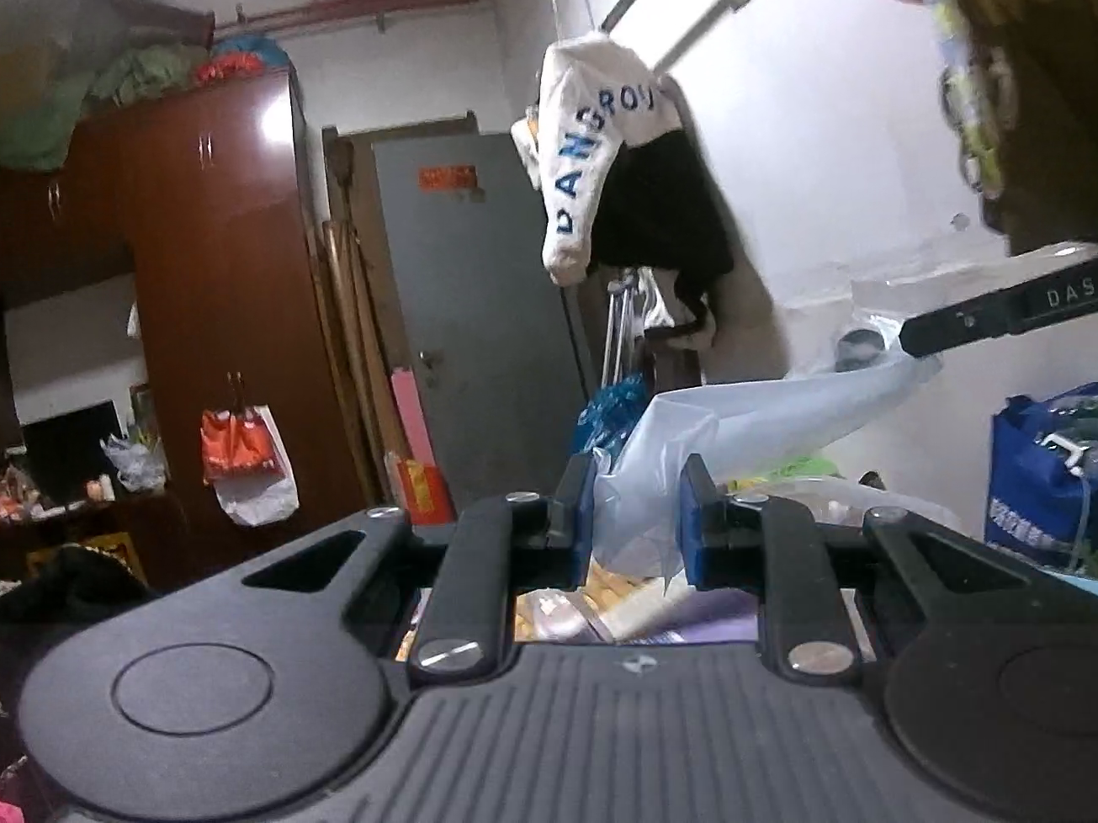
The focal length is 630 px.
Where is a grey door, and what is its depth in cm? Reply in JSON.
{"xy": [474, 319], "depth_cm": 271.9}
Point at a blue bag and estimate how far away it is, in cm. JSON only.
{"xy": [1063, 479], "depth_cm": 63.8}
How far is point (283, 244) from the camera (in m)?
2.135
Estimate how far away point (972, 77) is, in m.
0.538
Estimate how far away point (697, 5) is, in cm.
141.2
